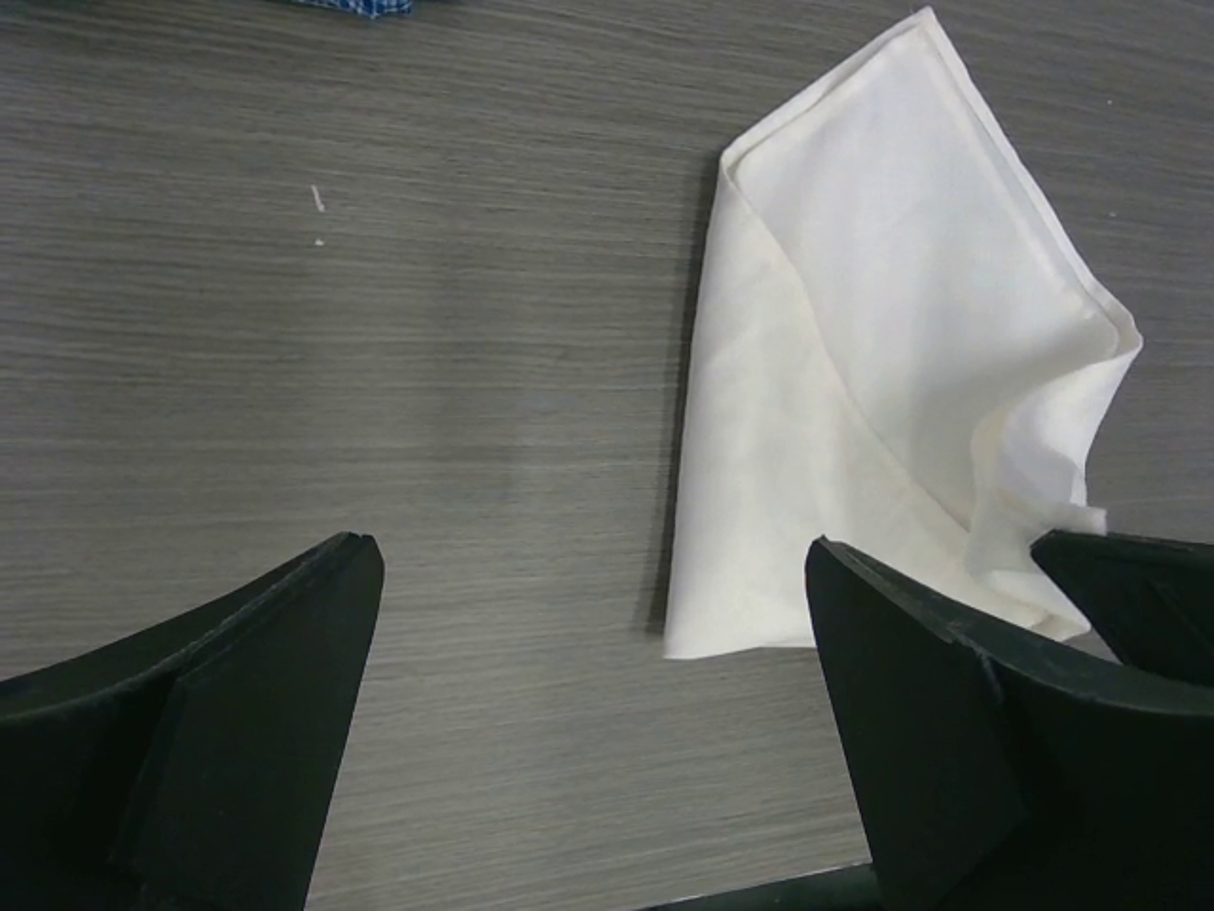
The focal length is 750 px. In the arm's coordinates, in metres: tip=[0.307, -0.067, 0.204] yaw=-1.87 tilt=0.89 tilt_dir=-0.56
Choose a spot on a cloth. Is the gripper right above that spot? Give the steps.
Cloth: pixel (913, 355)
Where the gripper would land: (467, 490)
Offset right in the picture ≈ 0.236 m
Offset up in the picture ≈ 0.066 m
Picture right, in the arm's axes = (cos(yaw), sin(yaw)) = (cos(-1.87), sin(-1.87)) = (-0.295, -0.956)
Picture up, in the arm's axes = (-sin(yaw), cos(yaw)) = (0.956, -0.295)
Move = offset right × picture right + offset up × picture up = 0.236 × (-0.295, -0.956) + 0.066 × (0.956, -0.295) = (-0.007, -0.245) m
Target = tip + move = (0.307, -0.067) + (-0.007, -0.245) = (0.300, -0.312) m
Distance to move = √((-0.007)² + (-0.245)²) = 0.245 m
Lined up (within 0.02 m)? 0.245 ≥ 0.02, so no
